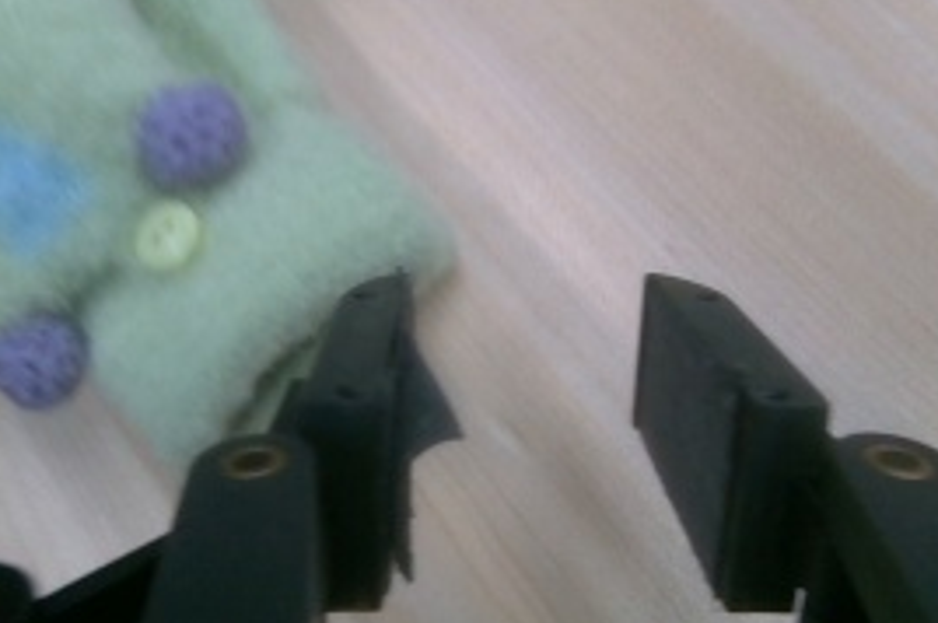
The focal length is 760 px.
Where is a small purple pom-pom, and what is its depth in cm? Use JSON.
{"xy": [194, 127], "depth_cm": 11.5}
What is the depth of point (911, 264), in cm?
14.8
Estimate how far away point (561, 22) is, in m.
0.173
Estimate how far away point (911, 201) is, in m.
0.152
